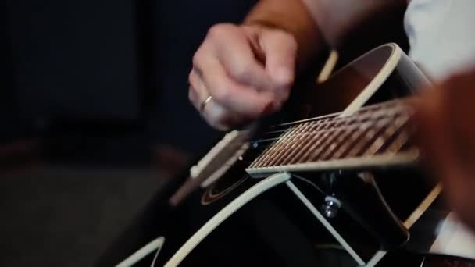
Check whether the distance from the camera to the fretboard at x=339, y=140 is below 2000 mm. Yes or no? Yes.
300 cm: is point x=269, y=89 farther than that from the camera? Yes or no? No.
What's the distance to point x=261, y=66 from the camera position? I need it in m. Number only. 1.323
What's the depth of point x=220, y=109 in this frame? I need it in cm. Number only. 137.4
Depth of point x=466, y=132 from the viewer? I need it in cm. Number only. 84.4
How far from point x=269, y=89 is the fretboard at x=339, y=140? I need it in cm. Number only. 33.3
